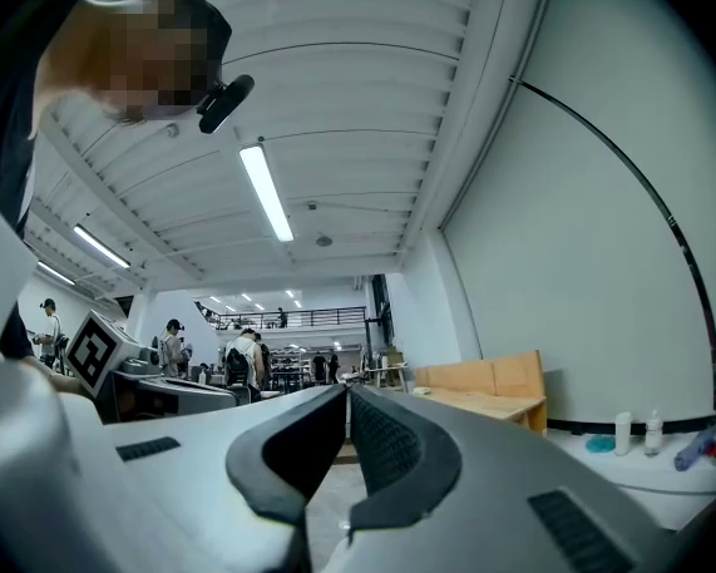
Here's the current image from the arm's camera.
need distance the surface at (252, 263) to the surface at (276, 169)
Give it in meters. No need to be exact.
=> 2.0
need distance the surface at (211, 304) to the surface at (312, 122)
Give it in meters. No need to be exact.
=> 4.1
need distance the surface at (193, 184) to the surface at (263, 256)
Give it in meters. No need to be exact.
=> 1.6
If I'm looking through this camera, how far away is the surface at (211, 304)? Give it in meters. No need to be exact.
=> 3.5
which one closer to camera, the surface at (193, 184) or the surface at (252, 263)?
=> surface at (193, 184)
